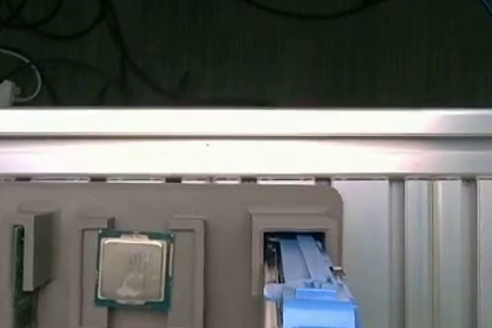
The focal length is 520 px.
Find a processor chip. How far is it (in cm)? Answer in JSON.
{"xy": [135, 259], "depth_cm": 24.7}
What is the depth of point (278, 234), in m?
0.233
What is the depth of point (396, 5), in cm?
113.7
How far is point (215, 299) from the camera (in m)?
0.258
